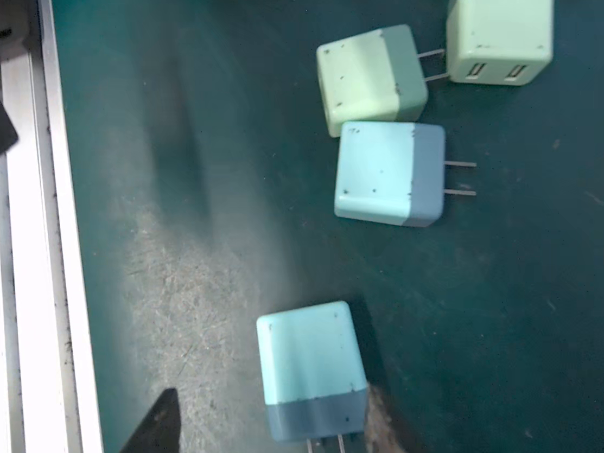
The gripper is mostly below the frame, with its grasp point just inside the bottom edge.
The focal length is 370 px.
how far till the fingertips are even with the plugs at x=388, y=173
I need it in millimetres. 90 mm
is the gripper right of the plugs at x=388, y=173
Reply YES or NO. NO
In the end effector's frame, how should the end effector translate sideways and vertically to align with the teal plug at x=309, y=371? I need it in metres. right by 0.013 m, then down by 0.033 m
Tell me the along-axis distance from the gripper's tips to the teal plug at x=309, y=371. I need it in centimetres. 4.4 cm
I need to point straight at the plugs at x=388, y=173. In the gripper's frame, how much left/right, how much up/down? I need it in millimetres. right by 50 mm, then up by 29 mm
